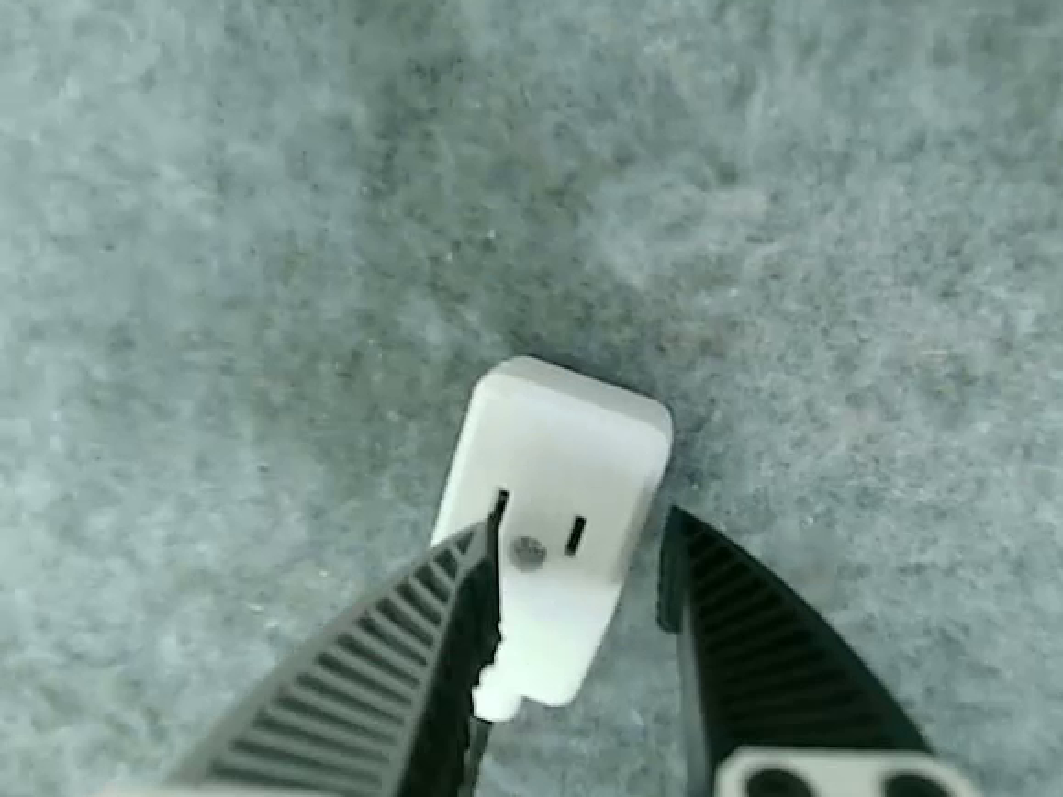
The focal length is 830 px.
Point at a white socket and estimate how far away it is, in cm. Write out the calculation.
Location: (560, 445)
Edges: (438, 513), (624, 577)
Size in pixels = √((624 − 438)² + (577 − 513)²) = 197 px
Actual size ≈ 2.9 cm
Depth = focal length × actual size ÷ size in pixels = 830 × 2.9 ÷ 197 = 12.2 cm
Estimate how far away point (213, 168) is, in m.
0.13
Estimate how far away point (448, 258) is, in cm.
13.2
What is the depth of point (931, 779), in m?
0.07
